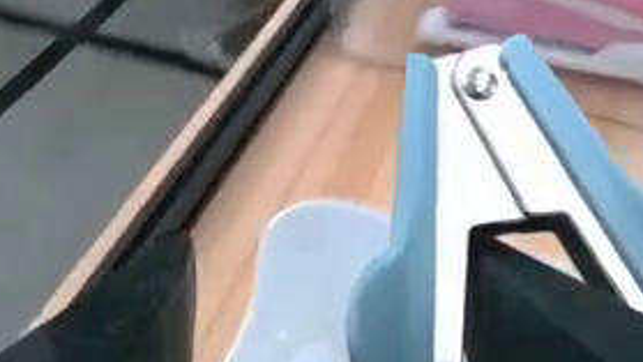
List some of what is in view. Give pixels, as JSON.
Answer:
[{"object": "blue staple remover", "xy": [512, 185]}]

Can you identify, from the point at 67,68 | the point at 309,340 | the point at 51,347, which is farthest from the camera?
the point at 67,68

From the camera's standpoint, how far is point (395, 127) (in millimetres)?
427

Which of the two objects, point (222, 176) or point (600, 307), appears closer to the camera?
point (600, 307)

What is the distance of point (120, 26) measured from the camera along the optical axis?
203.5cm

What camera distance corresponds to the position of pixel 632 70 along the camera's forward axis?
17.34 inches

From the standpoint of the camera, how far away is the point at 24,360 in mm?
66

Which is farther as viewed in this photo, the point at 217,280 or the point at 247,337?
the point at 217,280

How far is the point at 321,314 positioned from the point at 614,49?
0.25 metres

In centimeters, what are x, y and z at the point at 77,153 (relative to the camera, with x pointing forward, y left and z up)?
(165.9, 55.7, 6.3)

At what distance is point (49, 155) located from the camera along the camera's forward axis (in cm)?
165.2

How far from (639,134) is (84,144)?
4.747ft

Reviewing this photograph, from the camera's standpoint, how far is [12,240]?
1.47m

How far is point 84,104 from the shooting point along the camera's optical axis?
1780 millimetres

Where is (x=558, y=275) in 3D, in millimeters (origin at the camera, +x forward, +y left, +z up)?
(92, -28, -11)

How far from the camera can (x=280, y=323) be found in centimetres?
28.3

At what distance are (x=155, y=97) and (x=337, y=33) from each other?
1.39 metres

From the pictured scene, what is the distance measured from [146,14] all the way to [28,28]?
0.33 m
